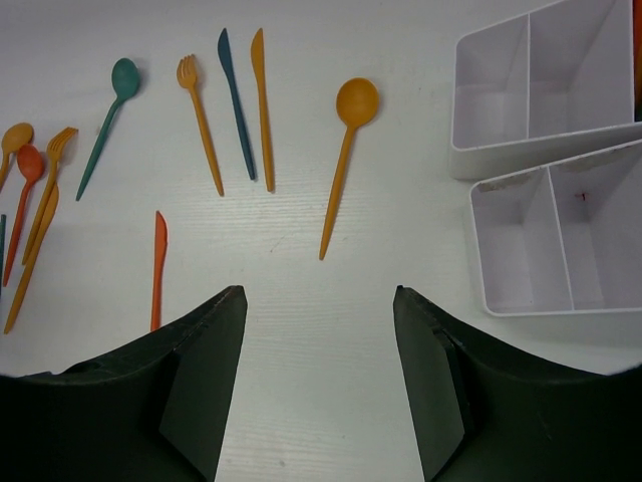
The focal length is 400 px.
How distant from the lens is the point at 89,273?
1.457 feet

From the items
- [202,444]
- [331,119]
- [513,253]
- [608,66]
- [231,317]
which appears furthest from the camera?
[331,119]

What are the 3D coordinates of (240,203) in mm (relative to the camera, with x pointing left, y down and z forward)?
(79, -37, 406)

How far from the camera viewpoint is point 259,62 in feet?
1.396

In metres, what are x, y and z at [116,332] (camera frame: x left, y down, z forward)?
(0.216, 0.101, 0.422)

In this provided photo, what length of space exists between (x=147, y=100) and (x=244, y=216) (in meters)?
0.194

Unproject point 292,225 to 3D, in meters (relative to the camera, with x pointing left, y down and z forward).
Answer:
(0.024, -0.014, 0.387)

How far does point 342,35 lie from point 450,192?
198 mm

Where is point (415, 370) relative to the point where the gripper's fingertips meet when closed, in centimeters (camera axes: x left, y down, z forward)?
(-2.9, 1.7, -3.4)

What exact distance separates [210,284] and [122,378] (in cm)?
34.8

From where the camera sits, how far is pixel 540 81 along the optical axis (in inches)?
13.35

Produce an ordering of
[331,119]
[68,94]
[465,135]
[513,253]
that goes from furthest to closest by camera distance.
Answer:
[68,94]
[331,119]
[465,135]
[513,253]

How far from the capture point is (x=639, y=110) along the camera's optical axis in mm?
238

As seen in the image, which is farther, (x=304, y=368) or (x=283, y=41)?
(x=283, y=41)

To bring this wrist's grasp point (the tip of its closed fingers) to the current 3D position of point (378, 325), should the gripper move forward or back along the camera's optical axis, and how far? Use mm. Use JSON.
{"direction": "forward", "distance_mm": 201}

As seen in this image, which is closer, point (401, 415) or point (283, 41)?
point (401, 415)

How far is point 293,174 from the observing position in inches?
15.56

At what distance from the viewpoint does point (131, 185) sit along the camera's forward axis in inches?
17.61

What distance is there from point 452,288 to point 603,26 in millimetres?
216

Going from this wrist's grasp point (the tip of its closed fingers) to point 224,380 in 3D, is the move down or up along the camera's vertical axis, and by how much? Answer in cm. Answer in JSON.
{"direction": "down", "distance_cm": 2.2}

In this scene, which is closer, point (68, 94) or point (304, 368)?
point (304, 368)

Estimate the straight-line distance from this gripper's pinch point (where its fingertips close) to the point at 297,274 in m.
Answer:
0.231

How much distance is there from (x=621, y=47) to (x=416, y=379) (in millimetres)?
256

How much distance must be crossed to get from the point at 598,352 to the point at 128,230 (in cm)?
46.0

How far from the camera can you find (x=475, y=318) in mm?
330

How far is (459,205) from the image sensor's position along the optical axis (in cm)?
34.8

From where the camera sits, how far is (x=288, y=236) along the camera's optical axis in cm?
38.7
